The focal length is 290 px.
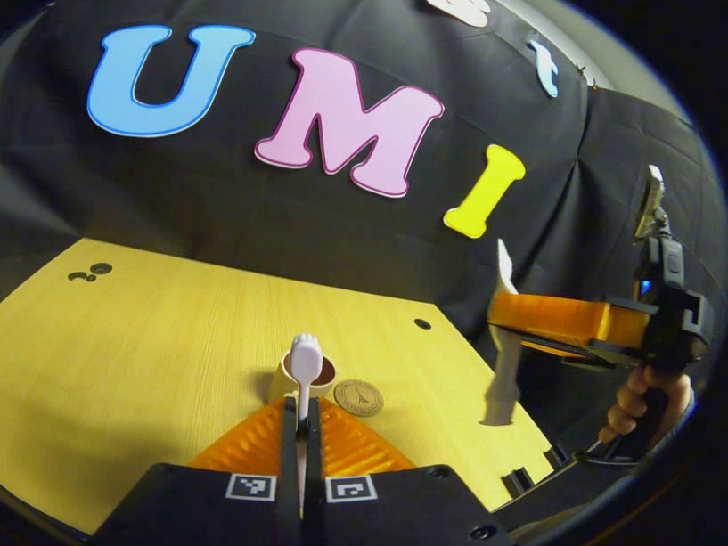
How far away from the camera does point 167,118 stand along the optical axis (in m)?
0.365

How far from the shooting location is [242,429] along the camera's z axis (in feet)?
0.318

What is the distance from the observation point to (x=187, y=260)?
0.593 metres

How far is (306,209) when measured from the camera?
60.3 centimetres

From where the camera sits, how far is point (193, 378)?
0.326 m

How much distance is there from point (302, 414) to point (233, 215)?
1.819ft

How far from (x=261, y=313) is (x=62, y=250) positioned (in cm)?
55.2

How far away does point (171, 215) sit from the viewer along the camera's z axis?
0.507 meters

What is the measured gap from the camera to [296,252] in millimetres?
663

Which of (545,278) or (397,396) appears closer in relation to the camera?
(397,396)

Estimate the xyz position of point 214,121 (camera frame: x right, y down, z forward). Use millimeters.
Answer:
(-265, -334, 416)

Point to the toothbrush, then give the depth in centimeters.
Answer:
(305, 361), 12.0 centimeters

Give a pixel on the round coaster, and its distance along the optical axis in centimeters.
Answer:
(360, 396), 44.3 centimeters

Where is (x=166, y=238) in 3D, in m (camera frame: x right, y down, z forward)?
(-0.448, -0.096, 0.537)

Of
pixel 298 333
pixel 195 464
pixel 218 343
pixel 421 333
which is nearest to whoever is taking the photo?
pixel 195 464

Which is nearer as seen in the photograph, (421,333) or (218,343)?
(218,343)

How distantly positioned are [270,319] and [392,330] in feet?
0.994

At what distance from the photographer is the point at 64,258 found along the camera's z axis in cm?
36.4

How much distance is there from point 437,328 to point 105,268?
0.866 metres
